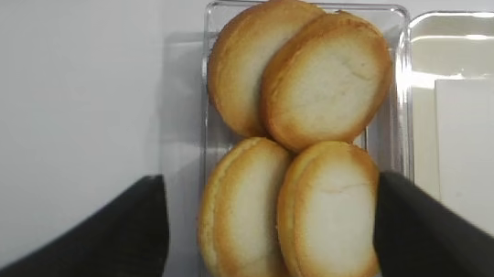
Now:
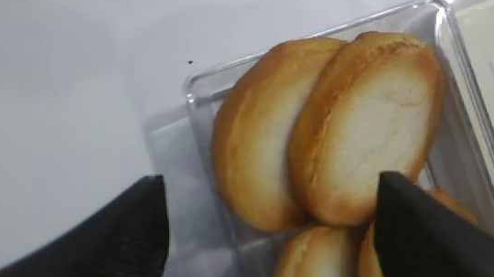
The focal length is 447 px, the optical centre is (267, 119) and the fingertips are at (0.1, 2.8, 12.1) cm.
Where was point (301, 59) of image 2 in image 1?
[293, 9]
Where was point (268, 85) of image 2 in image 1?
[264, 15]
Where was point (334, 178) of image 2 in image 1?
[290, 102]
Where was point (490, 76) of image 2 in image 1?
[432, 90]
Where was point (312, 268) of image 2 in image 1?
[254, 158]
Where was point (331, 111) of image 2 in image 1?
[301, 48]
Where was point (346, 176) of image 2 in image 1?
[299, 106]
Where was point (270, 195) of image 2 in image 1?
[242, 99]
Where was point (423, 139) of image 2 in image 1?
[365, 110]
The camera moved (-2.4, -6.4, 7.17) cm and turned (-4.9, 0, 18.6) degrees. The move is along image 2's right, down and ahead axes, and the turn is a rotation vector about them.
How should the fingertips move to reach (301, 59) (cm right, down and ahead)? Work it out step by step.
Same point in image 1: (293, 9)
Lens distortion: small
With the camera's turn undone = (293, 9) rotated by (4.9, 0, -18.6) degrees = (250, -35)
Shift in y = -35 - 59 = -94 px
Pixels from centre = -35 - 119 = -154 px
Depth = (focal length × move down - pixels from centre × move ahead) / shift = (447 × (-6.4) - (-154) × 7.17) / (-94) = (-2860.8 - (-1104.18)) / (-94) = -1756.62 / (-94) = 18.7 cm
Right of the camera = (x - centre x) × depth / focal length = (301 - 267) × 18.7 / 447 = 1.4 cm
Down from the camera = (y - centre y) × depth / focal length = (59 - 119) × 18.7 / 447 = -2.5 cm
Offset = (right, down, depth) - fingertips = (1.4, -2.5, 18.7) - (0.1, 2.8, 12.1) = (1.3, -5.3, 6.6) cm
Between the fingers? no
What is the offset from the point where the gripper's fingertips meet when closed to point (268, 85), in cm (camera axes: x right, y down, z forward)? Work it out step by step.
Same point in image 1: (264, 15)
Lens distortion: small
With the camera's turn undone = (264, 15) rotated by (4.9, 0, -18.6) degrees = (224, -19)
Shift in y = -19 - 85 = -104 px
Pixels from centre = -19 - 119 = -138 px
Depth = (focal length × move down - pixels from centre × move ahead) / shift = (447 × (-6.4) - (-138) × 7.17) / (-104) = (-2860.8 - (-989.46)) / (-104) = -1871.34 / (-104) = 18.0 cm
Right of the camera = (x - centre x) × depth / focal length = (268 - 267) × 18.0 / 447 = 0.0 cm
Down from the camera = (y - centre y) × depth / focal length = (85 - 119) × 18.0 / 447 = -1.4 cm
Offset = (right, down, depth) - fingertips = (0.0, -1.4, 18.0) - (0.1, 2.8, 12.1) = (-0.1, -4.2, 5.9) cm
Between the fingers? no
